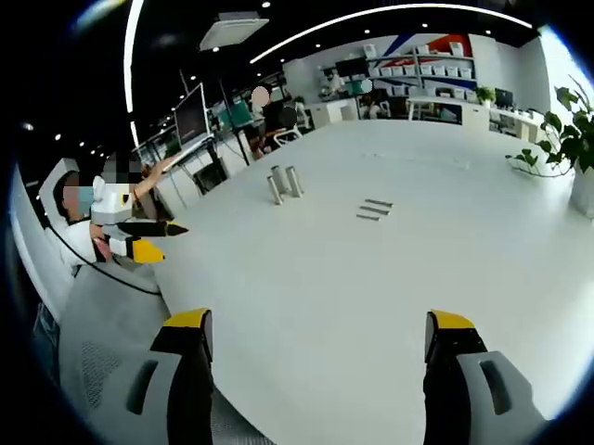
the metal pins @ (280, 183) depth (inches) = 16.9
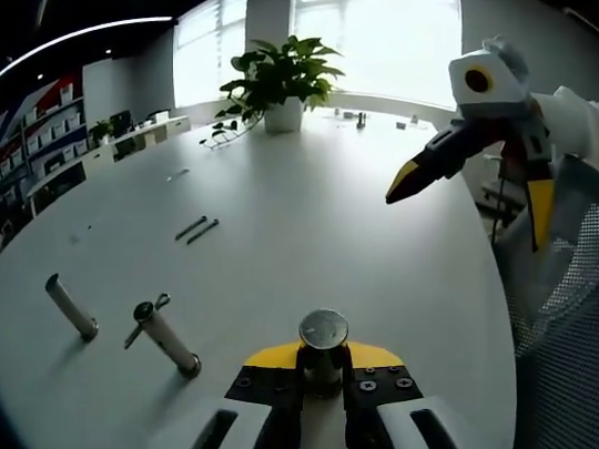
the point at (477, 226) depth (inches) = 10.1
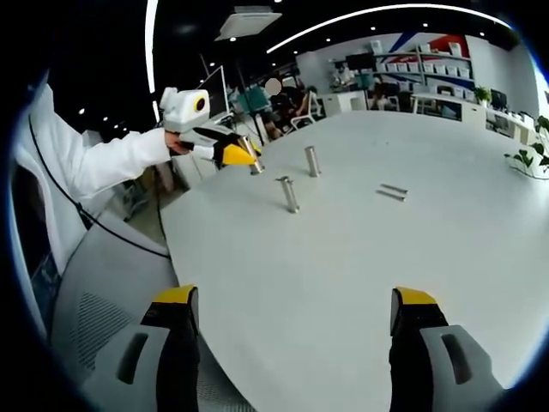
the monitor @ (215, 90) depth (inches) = 25.9
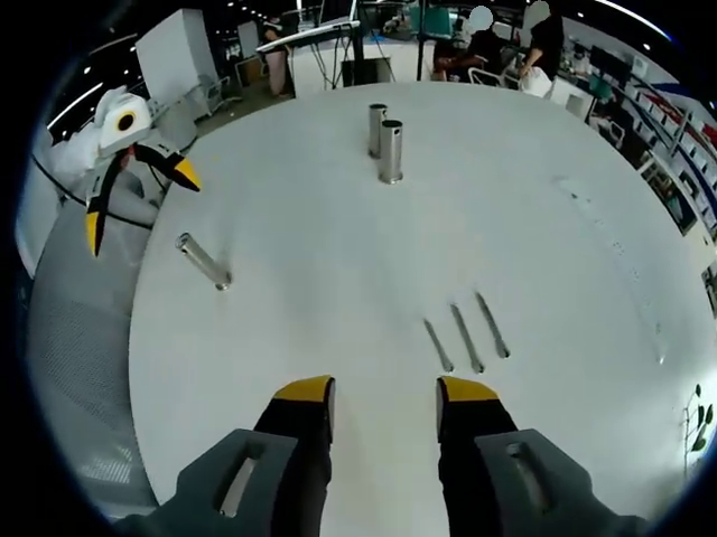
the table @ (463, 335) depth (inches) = 6.0
